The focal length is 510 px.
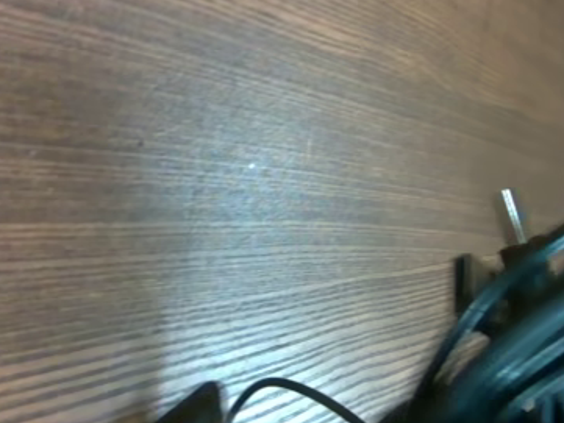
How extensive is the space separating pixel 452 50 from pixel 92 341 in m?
0.259

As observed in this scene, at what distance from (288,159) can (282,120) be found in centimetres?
1.8

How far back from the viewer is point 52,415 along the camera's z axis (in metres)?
0.189

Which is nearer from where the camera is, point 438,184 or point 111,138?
point 111,138

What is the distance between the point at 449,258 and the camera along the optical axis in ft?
1.157

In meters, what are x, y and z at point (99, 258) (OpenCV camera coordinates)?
(-0.064, 0.017, 0.191)

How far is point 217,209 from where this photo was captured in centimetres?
22.0

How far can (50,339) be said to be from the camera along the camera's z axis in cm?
18.5

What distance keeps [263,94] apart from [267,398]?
14.9 cm

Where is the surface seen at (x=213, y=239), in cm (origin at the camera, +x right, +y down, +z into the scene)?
(-2.8, 1.2, 22.0)

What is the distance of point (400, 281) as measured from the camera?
318mm

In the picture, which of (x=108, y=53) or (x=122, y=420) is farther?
(x=122, y=420)

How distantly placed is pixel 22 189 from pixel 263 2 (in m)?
0.118

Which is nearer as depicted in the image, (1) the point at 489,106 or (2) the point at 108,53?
(2) the point at 108,53

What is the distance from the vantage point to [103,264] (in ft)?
0.631

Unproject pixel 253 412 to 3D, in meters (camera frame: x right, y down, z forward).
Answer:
(-0.013, 0.100, 0.252)

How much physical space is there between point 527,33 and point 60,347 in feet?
1.234

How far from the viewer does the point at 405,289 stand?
0.322 metres

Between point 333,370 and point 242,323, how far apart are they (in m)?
0.079

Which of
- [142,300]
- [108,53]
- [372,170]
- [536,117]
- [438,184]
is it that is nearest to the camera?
[108,53]

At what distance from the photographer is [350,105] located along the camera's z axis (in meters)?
0.261

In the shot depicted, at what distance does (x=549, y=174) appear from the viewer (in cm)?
45.1

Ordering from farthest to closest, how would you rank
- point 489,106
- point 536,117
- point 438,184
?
point 536,117 → point 489,106 → point 438,184
